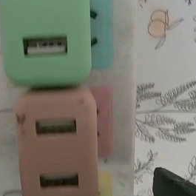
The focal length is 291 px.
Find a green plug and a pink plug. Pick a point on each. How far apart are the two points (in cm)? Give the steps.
Green plug: pixel (44, 21), depth ≈ 8.9 cm
Pink plug: pixel (56, 146), depth ≈ 9.2 cm
Difference across the image ≈ 3.9 cm
Depth difference = 9.2 − 8.9 = 0.3 cm
Total distance = √(difference across the image² + depth difference²) = √(3.9² + 0.3²) = 3.9 cm
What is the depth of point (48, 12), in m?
0.088
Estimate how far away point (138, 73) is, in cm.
16.0
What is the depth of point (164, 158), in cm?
17.5
